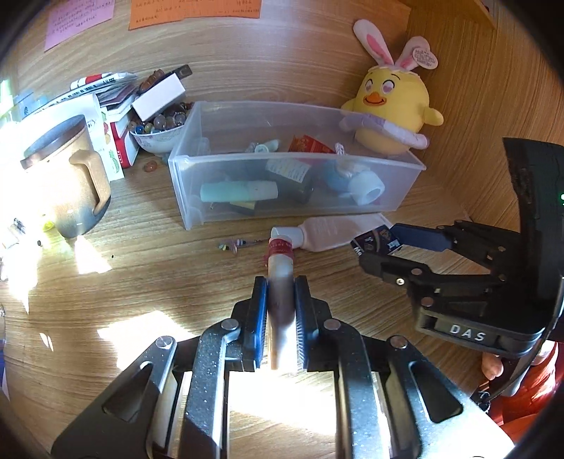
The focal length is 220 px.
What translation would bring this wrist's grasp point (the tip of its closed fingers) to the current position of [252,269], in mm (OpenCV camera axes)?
(-24, 0, 47)

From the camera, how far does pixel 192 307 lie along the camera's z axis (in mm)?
147

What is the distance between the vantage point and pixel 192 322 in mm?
139

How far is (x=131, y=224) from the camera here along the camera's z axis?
19.1cm

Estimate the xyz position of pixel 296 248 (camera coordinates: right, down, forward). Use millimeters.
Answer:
(14, 18, 198)

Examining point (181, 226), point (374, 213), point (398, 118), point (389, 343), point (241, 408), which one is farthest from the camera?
point (398, 118)

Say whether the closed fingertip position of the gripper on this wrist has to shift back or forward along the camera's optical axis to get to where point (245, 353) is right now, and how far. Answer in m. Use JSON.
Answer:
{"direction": "back", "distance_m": 0.066}

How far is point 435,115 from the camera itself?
242 millimetres

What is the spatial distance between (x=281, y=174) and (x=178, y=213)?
0.117 metres

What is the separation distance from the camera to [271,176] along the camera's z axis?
17.7 centimetres

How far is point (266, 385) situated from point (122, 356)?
0.109 meters

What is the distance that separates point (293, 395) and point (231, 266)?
0.114 metres

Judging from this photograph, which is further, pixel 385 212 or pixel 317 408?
pixel 385 212

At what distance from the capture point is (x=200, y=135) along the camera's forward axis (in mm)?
265

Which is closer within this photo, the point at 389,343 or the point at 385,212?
the point at 389,343

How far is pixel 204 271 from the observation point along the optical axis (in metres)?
0.170

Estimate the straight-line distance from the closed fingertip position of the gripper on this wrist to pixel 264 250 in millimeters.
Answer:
65

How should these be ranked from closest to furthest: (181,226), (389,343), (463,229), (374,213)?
1. (389,343)
2. (463,229)
3. (181,226)
4. (374,213)

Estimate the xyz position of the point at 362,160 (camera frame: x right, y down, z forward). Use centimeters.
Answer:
(7.3, -6.2, 17.9)

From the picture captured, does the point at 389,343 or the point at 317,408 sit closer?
the point at 389,343

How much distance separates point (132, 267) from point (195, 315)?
78 millimetres

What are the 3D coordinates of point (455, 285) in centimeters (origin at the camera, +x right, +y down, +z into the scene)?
(9.9, 3.3, 9.1)

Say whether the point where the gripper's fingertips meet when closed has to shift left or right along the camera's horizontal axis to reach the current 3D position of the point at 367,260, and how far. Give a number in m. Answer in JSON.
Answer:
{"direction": "right", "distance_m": 0.063}

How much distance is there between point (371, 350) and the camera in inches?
2.58

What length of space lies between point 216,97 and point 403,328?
40.9 centimetres

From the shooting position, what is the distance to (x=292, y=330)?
10.3 centimetres
